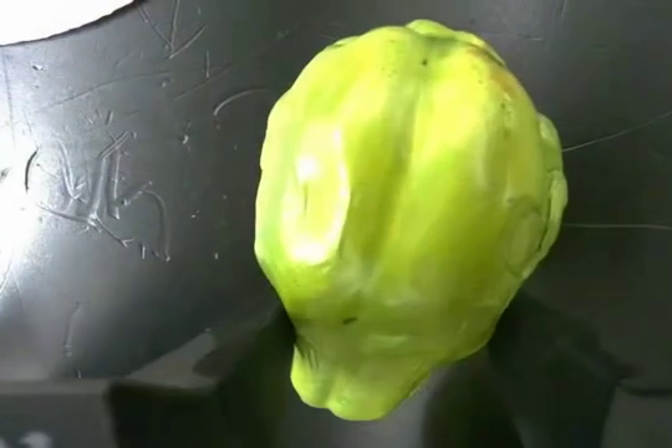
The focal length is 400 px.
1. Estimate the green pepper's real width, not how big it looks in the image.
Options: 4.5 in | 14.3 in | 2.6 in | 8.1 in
2.6 in
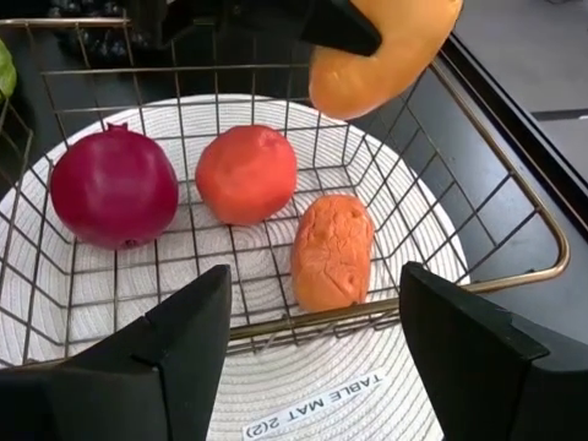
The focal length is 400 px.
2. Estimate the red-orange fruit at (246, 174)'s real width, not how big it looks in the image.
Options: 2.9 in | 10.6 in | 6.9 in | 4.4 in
2.9 in
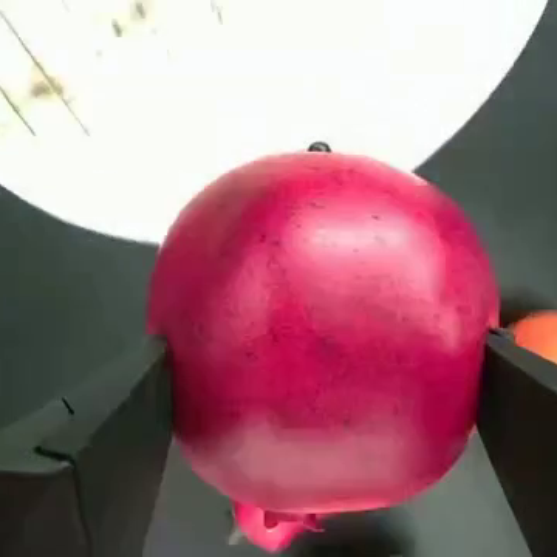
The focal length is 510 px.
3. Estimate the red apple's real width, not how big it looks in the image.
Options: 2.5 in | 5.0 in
2.5 in
